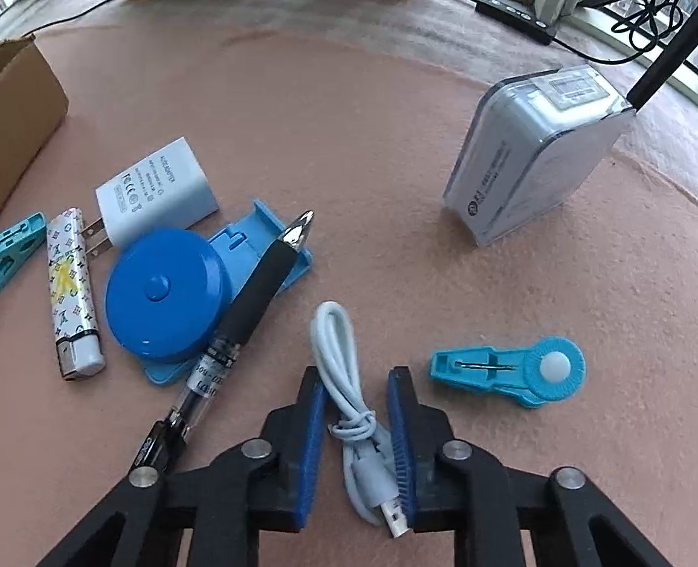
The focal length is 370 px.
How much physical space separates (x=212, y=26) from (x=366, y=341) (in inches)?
9.91

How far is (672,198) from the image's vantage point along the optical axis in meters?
0.169

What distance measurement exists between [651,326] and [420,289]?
12.1 centimetres

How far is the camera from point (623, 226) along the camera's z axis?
0.517 ft

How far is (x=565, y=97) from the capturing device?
0.093m

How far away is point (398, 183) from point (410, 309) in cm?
5.8

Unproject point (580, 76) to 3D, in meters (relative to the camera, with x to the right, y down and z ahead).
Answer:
(0.082, -0.074, 0.099)

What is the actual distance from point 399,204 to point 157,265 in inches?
3.96

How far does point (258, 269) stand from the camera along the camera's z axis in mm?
126

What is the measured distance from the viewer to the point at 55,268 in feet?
0.428

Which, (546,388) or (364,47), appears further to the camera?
(364,47)

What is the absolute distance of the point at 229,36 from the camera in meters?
0.209

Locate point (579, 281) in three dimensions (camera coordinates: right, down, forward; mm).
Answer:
(103, -1, 145)

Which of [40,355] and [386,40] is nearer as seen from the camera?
[40,355]

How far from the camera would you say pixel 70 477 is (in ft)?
0.353

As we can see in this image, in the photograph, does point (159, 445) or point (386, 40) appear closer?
point (159, 445)

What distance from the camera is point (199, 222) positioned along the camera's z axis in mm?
151
